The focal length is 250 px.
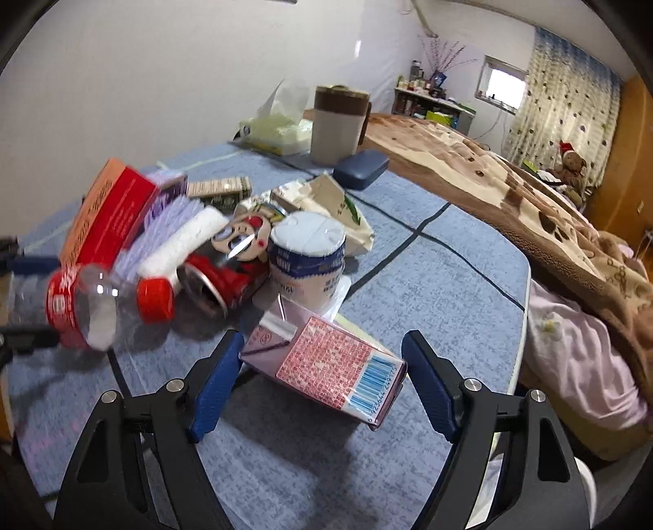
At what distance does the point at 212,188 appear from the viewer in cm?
23.3

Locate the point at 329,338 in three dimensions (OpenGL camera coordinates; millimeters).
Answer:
(4, -30, -108)

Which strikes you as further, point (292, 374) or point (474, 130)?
point (474, 130)

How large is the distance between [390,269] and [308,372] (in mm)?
152

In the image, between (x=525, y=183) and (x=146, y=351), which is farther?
(x=525, y=183)

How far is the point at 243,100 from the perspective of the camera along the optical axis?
3.655 ft

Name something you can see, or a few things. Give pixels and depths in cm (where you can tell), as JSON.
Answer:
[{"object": "crumpled paper carton", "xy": [327, 204], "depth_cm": 22.4}, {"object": "white yogurt cup", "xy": [306, 257], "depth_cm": 13.4}, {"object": "pink drink carton", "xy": [335, 367], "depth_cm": 10.1}, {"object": "brown blanket", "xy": [531, 196]}]

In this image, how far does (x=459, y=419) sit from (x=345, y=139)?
369 millimetres

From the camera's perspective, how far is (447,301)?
0.669ft

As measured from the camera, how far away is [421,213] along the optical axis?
312 mm

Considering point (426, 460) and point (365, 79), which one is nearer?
point (426, 460)

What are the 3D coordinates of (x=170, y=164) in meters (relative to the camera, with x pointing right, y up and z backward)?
(-0.260, 0.186, -0.354)

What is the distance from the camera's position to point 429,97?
173.8 centimetres

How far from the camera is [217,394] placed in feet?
0.25

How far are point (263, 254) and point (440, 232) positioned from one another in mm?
229

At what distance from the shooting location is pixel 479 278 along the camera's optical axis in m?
0.23

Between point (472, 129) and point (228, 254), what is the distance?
8.918 ft

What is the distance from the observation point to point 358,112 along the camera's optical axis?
306mm
